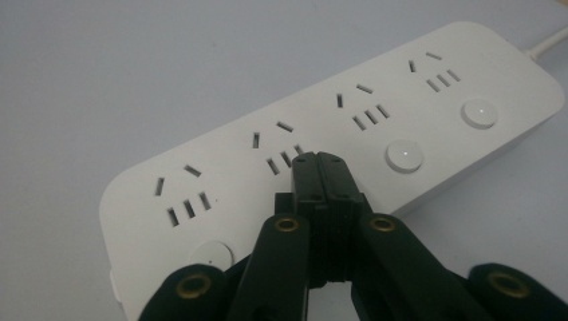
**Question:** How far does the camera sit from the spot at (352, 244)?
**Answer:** 0.072 meters

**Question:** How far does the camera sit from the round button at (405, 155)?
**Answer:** 0.117 meters

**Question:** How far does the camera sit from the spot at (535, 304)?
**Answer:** 0.048 meters

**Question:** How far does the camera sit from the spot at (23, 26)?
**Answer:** 0.204 meters

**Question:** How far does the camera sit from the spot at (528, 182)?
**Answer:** 0.146 meters

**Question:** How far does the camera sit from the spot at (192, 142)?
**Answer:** 0.123 meters

